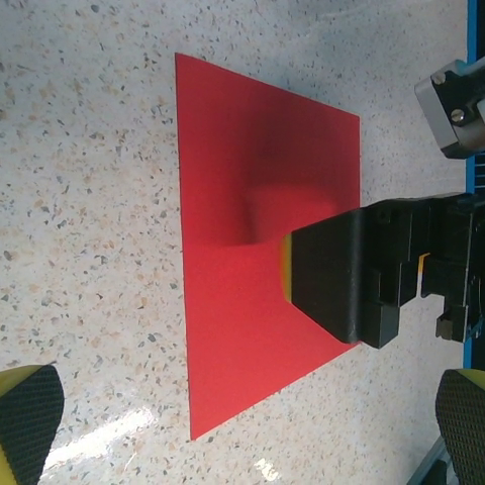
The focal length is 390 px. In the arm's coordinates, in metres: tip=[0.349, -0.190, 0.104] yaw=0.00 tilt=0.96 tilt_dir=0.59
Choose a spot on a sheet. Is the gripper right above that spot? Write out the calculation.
Sheet: at (243, 202)
Going straight down, the gripper lands at: (68, 327)
Gap right in the image ≈ 0.101 m
Gap up in the image ≈ 0.056 m
Image right, in the arm's axes = (cos(yaw), sin(yaw)) = (cos(0.00), sin(0.00)) = (1.000, 0.000)
Image up, in the arm's axes = (-sin(yaw), cos(yaw)) = (0.000, 1.000)
Move = gap right · image right + gap up · image up = 0.101 · (1.000, 0.000) + 0.056 · (0.000, 1.000) = (0.101, 0.056) m
Goal = tip + move = (0.349, -0.190) + (0.101, 0.056) = (0.450, -0.134) m
Length of the move = √(0.101² + 0.056²) = 0.115 m
Lined up (within 0.02 m)? 0.115 ≥ 0.02, so no
